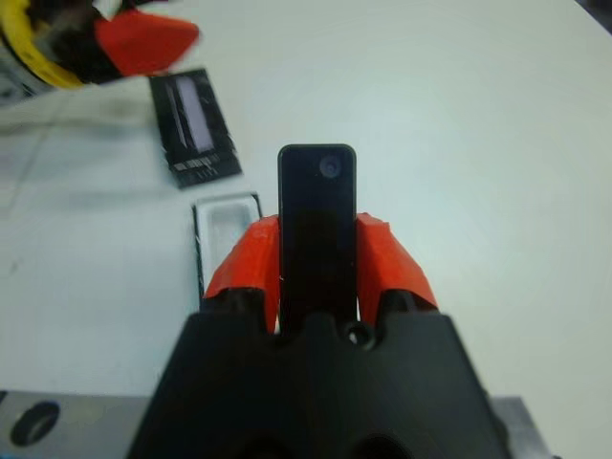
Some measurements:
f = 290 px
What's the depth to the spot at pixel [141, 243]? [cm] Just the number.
21.6
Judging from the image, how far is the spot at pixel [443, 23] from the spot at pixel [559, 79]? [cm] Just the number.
15.7
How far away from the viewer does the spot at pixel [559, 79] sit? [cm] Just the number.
32.6
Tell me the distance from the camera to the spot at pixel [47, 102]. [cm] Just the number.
27.0
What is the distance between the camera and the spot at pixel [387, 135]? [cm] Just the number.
27.6
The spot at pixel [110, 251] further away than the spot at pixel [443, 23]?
nope
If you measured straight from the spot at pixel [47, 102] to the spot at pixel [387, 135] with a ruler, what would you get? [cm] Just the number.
33.3
